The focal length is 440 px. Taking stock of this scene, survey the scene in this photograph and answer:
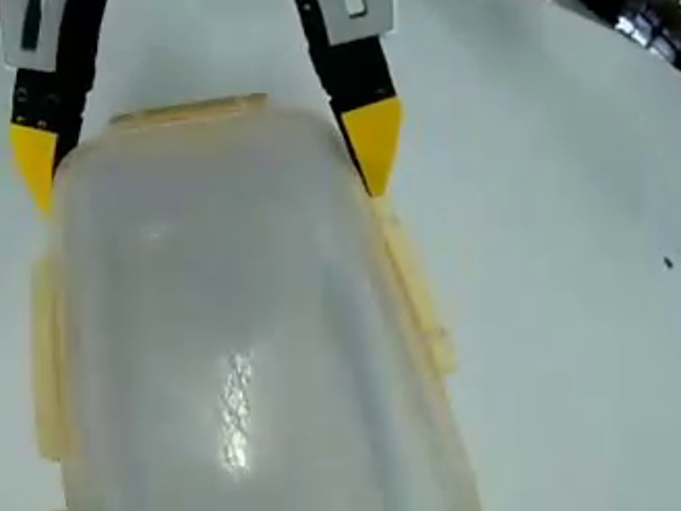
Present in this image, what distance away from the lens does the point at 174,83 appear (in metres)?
0.27

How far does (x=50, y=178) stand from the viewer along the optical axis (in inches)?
5.64

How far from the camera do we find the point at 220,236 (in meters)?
0.17

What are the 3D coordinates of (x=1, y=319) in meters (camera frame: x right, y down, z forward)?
(-0.161, 0.025, 0.163)

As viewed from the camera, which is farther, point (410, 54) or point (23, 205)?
point (410, 54)

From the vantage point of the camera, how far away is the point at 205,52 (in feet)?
0.97

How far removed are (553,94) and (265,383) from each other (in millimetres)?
392

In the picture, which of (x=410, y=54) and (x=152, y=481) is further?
(x=410, y=54)

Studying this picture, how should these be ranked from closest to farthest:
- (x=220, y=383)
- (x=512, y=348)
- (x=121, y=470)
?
(x=121, y=470) < (x=220, y=383) < (x=512, y=348)

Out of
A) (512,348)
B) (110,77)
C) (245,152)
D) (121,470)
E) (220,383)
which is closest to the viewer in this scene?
(121,470)

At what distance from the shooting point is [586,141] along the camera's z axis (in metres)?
0.34

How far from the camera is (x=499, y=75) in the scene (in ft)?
1.19

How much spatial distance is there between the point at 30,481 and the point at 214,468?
9.1 cm

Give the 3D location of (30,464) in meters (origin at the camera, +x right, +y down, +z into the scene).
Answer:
(-0.128, 0.084, 0.133)

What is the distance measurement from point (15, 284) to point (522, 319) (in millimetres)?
264

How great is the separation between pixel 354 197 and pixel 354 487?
10.9 cm

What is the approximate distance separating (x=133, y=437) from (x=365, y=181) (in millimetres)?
125

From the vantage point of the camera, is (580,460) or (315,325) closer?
(315,325)

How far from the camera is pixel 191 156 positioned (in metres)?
0.17

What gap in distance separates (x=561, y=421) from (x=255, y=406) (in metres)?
0.16

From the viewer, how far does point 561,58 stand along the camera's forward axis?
44.1 cm

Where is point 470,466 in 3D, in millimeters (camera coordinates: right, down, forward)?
(61, 90, 173)

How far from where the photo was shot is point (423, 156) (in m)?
0.27
